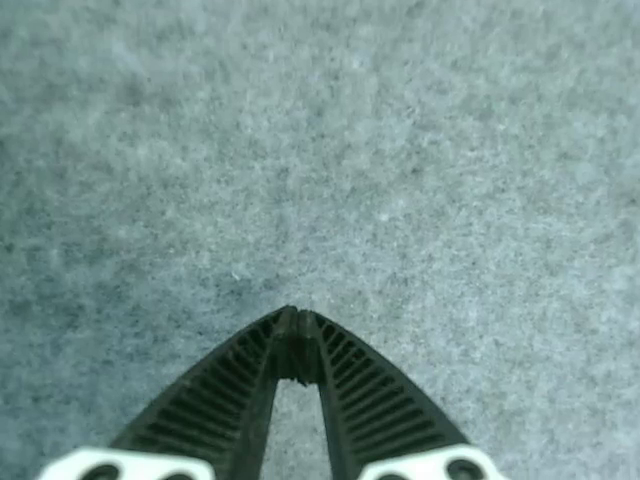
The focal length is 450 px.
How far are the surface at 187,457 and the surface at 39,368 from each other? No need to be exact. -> 8 cm
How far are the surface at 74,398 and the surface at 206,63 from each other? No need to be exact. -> 11 cm
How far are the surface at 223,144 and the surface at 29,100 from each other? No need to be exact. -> 6 cm
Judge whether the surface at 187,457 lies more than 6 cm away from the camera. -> yes
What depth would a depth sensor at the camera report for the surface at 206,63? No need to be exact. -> 14 cm
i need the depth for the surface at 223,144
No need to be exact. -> 14 cm
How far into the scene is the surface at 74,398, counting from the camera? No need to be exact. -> 13 cm
